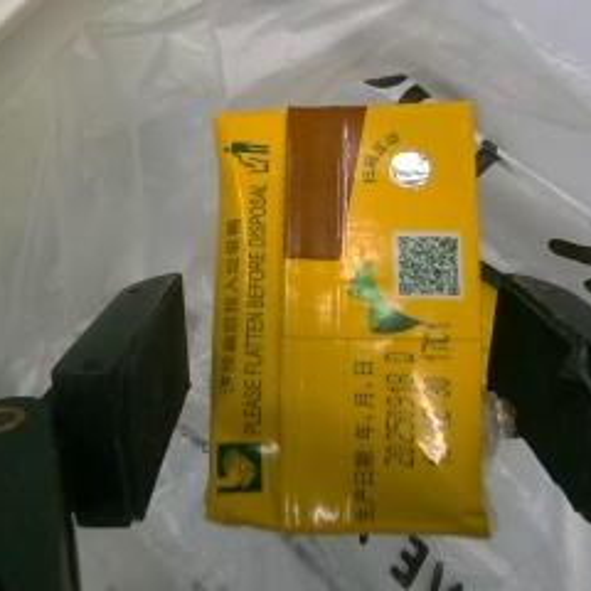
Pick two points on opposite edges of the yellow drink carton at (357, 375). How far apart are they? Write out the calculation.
True span ≈ 6.2 cm
Edges: (353, 532), (364, 106)
Span in the image = √((364 − 353)² + (532 − 106)²) = 426 px
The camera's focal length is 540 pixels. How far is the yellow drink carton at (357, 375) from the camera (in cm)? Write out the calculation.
Distance from the camera = focal length × true span ÷ span in the image = 540 × 6.2 ÷ 426 = 7.9 cm
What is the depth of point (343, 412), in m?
0.074
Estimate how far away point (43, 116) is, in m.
0.135
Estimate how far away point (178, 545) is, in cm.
17.1
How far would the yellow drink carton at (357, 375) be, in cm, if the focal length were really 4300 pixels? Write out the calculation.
Distance from the camera = focal length × true span ÷ span in the image = 4300 × 6.2 ÷ 426 = 62.6 cm
